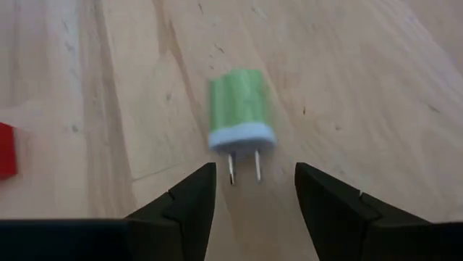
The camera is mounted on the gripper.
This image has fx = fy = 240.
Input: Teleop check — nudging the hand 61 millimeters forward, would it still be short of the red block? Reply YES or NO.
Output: NO
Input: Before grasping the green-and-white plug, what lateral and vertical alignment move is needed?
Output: left 6 millimeters, then up 18 millimeters
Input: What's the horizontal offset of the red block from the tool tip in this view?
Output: left 142 millimeters
